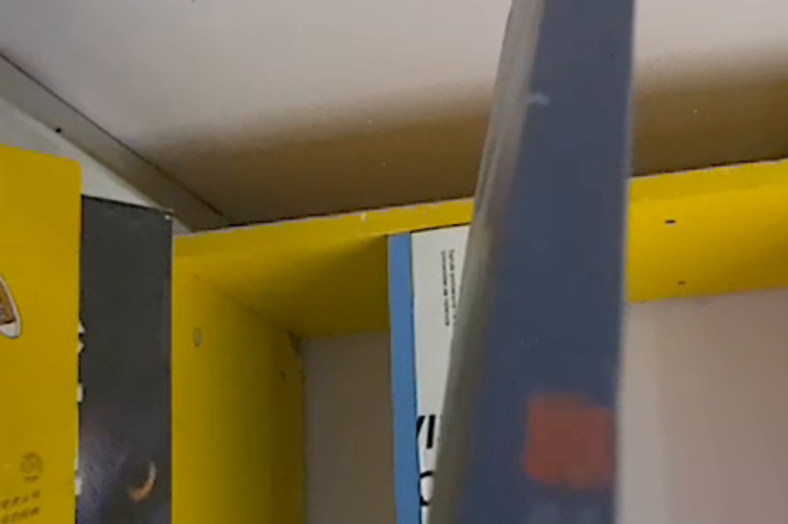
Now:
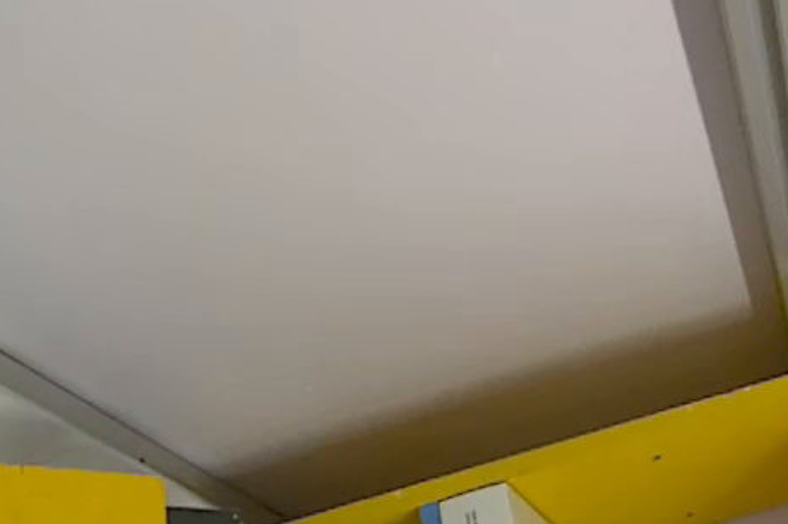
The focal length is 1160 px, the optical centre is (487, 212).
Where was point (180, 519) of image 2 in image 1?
[100, 213]
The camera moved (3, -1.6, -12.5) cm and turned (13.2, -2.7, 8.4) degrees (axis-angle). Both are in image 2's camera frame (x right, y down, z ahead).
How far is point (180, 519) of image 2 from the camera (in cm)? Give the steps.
In image 1: (100, 213)
Lens distortion: small, but non-square pixels can throw off triangulation
Estimated depth ≈ 57.3 cm
